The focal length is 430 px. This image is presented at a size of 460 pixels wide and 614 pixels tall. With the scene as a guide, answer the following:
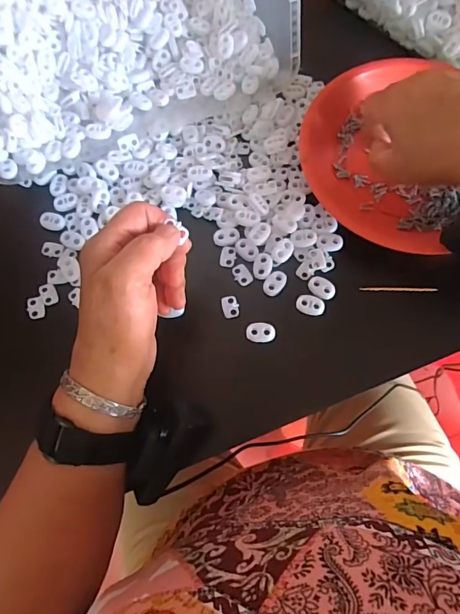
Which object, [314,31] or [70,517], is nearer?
[70,517]

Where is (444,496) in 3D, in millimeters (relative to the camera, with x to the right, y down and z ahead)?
(189, 167, 376)

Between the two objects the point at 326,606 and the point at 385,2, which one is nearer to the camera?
the point at 326,606

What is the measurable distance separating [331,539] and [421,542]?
44 millimetres

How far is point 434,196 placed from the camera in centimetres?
37.6

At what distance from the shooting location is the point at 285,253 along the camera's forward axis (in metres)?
0.360

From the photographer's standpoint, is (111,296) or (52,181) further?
(52,181)

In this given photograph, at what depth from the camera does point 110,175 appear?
390 mm

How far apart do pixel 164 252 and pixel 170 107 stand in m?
0.216

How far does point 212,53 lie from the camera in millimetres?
400

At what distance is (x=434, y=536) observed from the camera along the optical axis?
20.8 cm

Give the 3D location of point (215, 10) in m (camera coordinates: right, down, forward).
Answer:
(-0.014, -0.277, 0.399)

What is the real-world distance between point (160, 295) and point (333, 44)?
1.601ft

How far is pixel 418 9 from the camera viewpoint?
408mm

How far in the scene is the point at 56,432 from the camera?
24.9 centimetres

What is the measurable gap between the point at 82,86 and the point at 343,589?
42.6cm

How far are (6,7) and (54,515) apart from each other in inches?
16.35

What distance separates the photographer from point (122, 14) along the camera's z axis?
398 millimetres

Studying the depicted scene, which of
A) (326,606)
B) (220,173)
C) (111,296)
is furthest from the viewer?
(220,173)

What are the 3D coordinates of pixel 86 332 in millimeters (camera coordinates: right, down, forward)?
(-84, 15, 249)

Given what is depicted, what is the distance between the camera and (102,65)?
392mm

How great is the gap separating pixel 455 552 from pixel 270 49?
1.340 feet

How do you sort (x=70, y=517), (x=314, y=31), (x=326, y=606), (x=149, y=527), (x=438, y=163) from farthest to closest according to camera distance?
(x=314, y=31) > (x=149, y=527) > (x=438, y=163) > (x=70, y=517) > (x=326, y=606)
